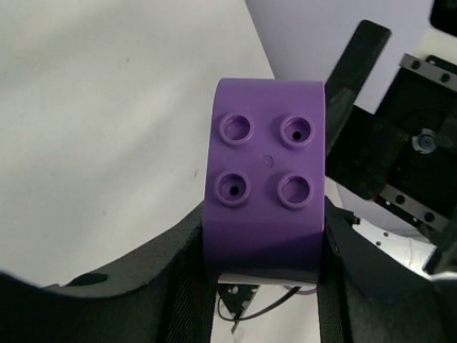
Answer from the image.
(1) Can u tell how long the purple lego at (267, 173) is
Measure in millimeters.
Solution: 58 millimeters
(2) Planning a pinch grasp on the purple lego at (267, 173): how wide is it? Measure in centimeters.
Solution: 3.1 centimeters
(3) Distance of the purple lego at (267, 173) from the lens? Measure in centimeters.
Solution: 11.0 centimeters
